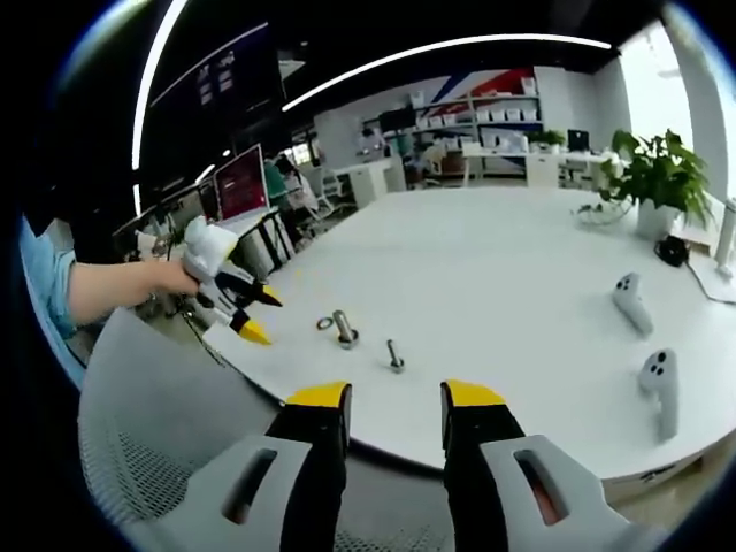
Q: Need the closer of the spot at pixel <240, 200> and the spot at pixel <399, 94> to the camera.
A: It looks like the spot at pixel <240, 200> is nearer.
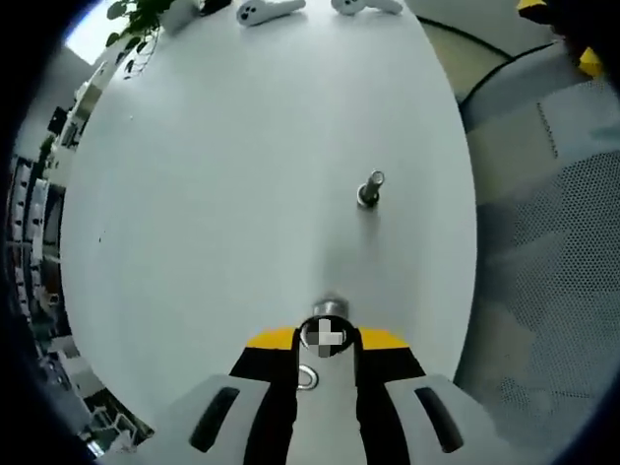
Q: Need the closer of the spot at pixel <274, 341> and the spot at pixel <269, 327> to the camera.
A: It looks like the spot at pixel <274, 341> is nearer.
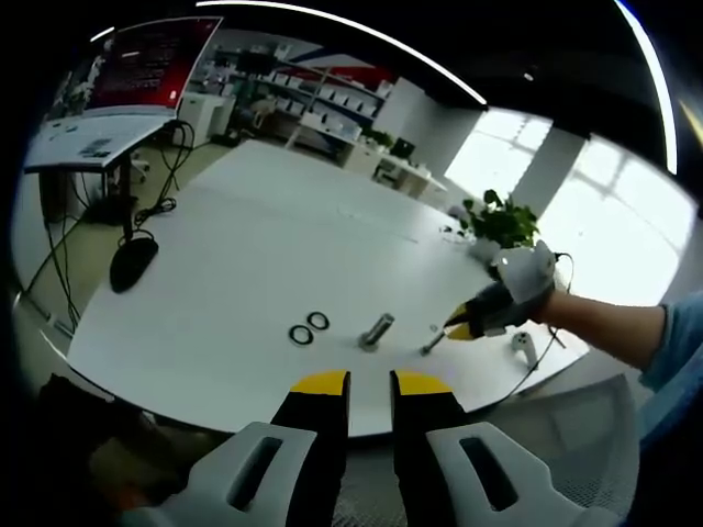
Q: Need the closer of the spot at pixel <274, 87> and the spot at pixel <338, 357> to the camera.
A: It looks like the spot at pixel <338, 357> is nearer.
